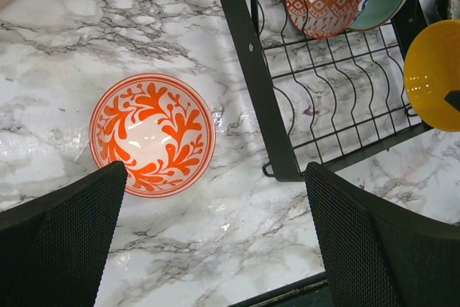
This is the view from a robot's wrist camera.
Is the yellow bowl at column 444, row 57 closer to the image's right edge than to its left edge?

yes

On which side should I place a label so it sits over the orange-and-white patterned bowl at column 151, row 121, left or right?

left

